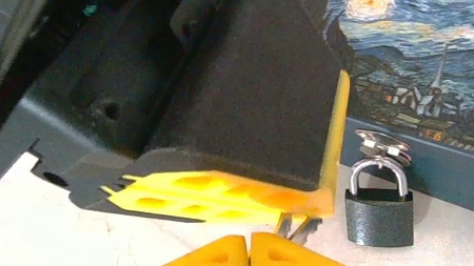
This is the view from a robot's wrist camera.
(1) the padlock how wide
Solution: ~1.2 inches
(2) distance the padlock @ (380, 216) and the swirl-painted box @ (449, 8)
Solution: ~3.9 inches
